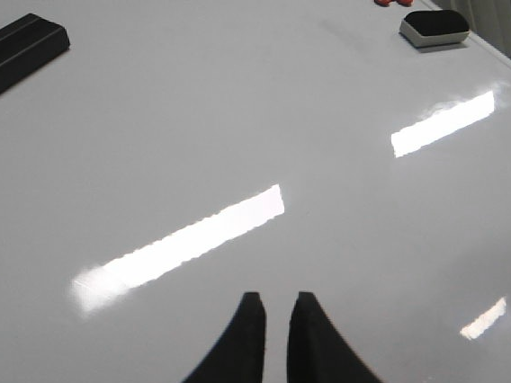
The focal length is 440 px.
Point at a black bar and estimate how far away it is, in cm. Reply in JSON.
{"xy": [25, 40], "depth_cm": 47.8}
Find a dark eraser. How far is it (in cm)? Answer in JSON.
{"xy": [432, 27], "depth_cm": 67.7}
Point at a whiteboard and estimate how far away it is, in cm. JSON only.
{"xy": [215, 118], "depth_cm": 49.8}
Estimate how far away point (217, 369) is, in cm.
7.7
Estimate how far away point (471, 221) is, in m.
0.464
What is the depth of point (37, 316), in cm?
32.6
